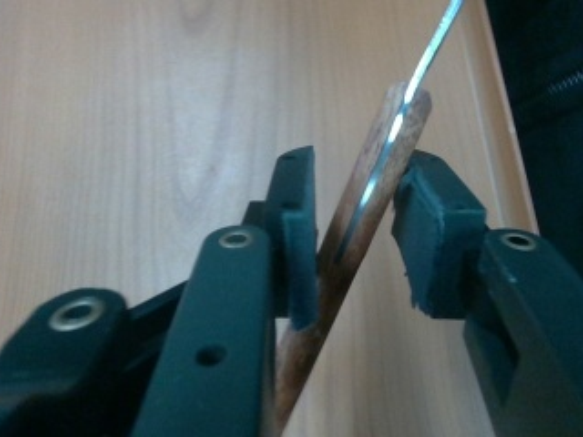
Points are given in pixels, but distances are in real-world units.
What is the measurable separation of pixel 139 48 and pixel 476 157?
0.174 meters

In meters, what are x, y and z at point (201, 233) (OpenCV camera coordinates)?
(-0.038, 0.007, 0.175)

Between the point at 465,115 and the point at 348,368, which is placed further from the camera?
the point at 465,115

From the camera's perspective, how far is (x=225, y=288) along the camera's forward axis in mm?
65

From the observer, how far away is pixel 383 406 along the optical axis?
0.146 m

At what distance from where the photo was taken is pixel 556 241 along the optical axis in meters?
0.161

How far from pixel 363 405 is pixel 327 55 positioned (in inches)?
6.21

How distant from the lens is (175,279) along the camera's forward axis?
171 mm

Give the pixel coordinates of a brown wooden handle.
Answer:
[323, 304]

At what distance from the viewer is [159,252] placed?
17.5 cm

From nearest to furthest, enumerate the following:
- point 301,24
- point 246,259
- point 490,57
point 246,259
point 490,57
point 301,24

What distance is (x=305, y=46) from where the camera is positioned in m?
0.196

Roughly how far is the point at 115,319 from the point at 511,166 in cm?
15.9

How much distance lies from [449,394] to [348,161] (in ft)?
0.340

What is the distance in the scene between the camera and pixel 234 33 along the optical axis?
0.666ft

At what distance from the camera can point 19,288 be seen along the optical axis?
0.589ft

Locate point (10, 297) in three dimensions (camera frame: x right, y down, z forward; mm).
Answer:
(-119, 34, 179)

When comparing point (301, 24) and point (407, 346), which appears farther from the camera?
point (301, 24)
